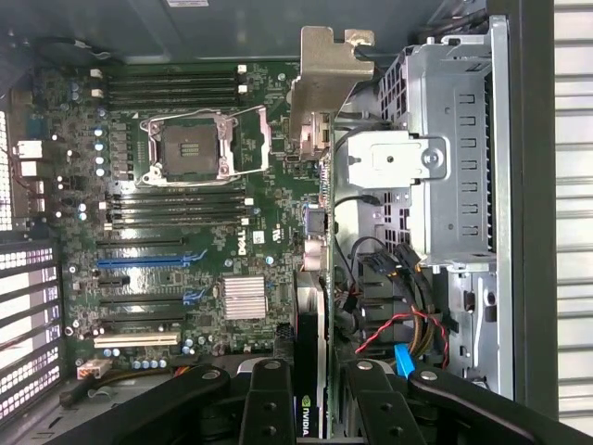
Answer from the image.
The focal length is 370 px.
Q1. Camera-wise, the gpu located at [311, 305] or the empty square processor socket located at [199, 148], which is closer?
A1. the gpu

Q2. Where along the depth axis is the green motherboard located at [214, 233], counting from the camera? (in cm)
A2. about 38.8 cm

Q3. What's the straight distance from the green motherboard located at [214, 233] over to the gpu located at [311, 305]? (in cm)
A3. about 26.7 cm

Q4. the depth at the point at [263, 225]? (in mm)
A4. about 390 mm

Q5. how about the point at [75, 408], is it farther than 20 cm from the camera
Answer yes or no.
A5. yes

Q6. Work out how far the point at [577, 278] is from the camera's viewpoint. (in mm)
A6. about 381 mm

